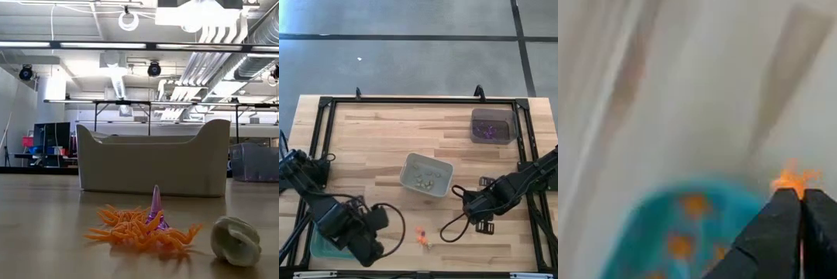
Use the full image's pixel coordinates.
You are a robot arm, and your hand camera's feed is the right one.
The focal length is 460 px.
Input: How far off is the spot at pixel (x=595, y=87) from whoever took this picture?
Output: 32.9 cm
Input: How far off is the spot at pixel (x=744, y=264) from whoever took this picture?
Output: 6.8 cm
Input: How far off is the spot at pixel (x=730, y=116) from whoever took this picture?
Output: 32.2 cm
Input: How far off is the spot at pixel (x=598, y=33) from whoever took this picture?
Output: 32.2 cm
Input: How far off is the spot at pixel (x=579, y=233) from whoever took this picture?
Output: 34.8 cm
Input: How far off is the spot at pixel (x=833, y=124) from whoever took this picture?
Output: 31.6 cm
